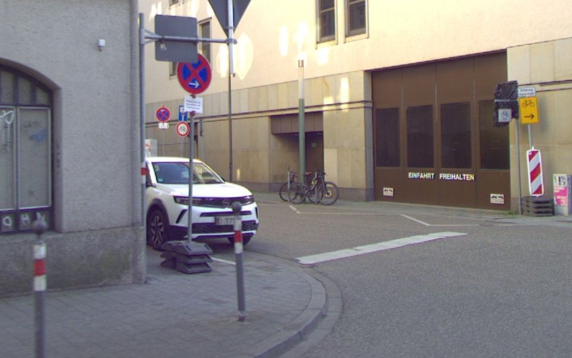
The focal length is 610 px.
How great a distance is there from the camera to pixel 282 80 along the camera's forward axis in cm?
2289

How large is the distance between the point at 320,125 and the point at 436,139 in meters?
4.59

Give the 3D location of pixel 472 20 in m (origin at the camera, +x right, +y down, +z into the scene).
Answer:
(4.97, -4.14, 16.89)

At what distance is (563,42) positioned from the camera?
49.7ft

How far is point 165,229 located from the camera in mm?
9792

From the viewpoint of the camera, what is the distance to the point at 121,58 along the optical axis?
23.4 ft

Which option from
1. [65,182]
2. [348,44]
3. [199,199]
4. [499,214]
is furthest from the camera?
[348,44]

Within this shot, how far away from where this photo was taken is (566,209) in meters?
15.2

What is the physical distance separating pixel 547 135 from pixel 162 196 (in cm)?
1017

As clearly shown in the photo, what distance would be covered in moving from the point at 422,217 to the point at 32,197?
9461 mm

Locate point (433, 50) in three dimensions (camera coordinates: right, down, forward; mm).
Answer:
(4168, -3580, 17869)

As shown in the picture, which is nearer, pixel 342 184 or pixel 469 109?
pixel 469 109

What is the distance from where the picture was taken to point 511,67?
16054 millimetres

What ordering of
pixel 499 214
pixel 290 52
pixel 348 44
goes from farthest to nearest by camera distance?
1. pixel 290 52
2. pixel 348 44
3. pixel 499 214

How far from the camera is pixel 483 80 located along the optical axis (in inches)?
679

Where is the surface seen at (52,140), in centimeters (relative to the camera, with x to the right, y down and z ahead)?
(-269, -41, 670)

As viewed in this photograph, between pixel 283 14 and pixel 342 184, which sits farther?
pixel 283 14

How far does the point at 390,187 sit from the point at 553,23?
6735 millimetres

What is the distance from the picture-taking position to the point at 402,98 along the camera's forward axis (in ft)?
63.5

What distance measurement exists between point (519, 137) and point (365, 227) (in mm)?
6048

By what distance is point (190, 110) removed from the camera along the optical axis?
2802 centimetres

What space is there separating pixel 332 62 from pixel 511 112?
7.02m
